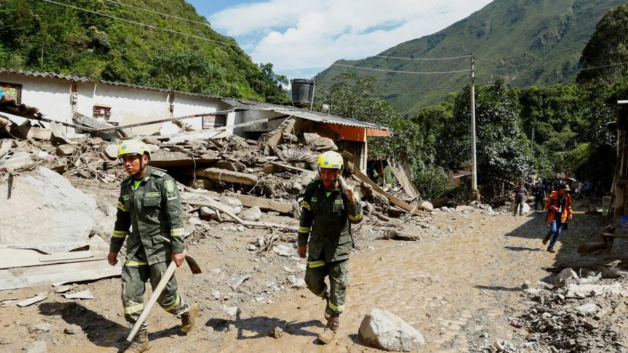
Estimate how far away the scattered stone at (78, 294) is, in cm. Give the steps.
Edge pixels: (62, 295), (93, 294)
Real size ≈ 32.2 cm
Size in the image = sqrt((93 - 62)^2 + (295 - 294)^2) = 31 px
Focal length ≈ 410 px
Distance from the camera = focal length * real size / size in the image = 410 * 32.2 / 31 = 425.9 cm
